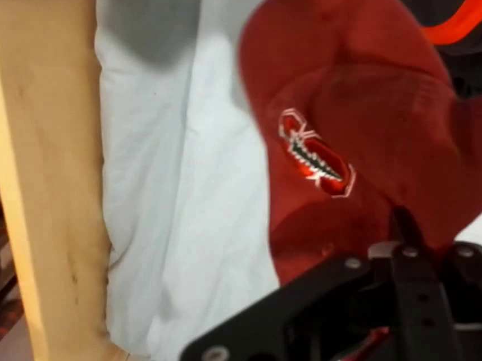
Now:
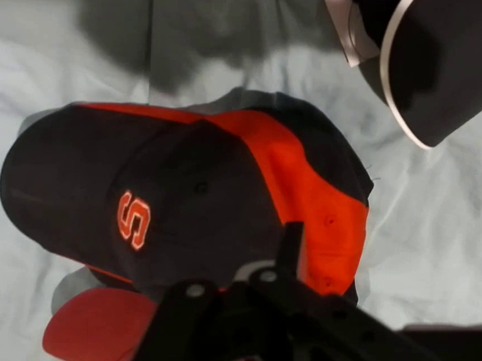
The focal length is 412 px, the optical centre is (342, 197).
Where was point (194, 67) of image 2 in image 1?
out of view
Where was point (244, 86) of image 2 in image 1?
out of view
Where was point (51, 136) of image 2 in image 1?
out of view
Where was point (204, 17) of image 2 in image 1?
out of view
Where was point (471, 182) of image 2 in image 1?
out of view
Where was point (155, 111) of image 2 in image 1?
out of view
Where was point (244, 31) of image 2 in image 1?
out of view
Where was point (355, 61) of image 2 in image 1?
out of view
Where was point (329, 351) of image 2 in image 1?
on the gripper
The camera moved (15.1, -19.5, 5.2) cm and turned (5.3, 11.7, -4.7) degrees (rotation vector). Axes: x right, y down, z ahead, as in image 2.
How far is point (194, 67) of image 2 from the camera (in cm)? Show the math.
In image 1: out of view, so can't triangulate
Depth by eye ≈ 31.5 cm
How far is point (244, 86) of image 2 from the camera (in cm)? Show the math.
In image 1: out of view, so can't triangulate
Depth by eye ≈ 32.8 cm
